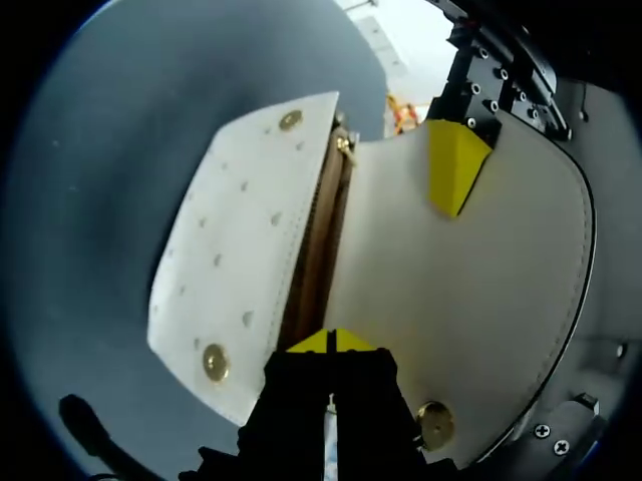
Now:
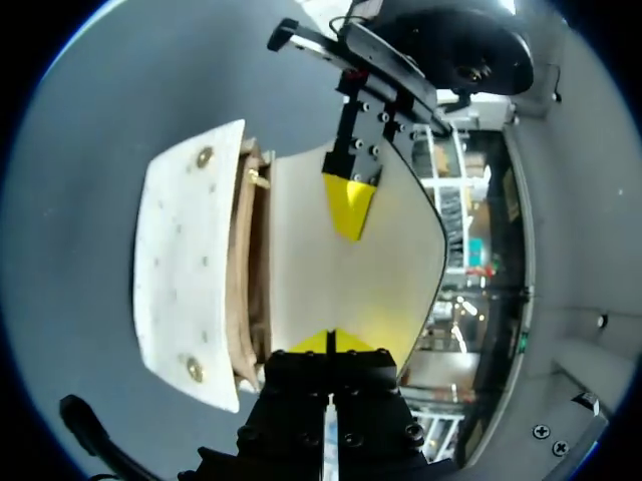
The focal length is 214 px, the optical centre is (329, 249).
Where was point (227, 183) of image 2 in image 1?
moved
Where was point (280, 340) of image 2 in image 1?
hidden
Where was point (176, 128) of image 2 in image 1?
[215, 85]
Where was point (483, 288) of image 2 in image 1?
hidden
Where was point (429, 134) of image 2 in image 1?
hidden
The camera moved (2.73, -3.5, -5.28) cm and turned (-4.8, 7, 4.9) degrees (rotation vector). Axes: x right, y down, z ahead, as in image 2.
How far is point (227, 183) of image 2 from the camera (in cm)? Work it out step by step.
Match in image 1: it moved, so can't triangulate
Depth by eye ~ 11.8 cm
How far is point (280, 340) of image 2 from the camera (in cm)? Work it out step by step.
Match in image 1: hidden, so can't triangulate
Depth by eye ~ 15.5 cm
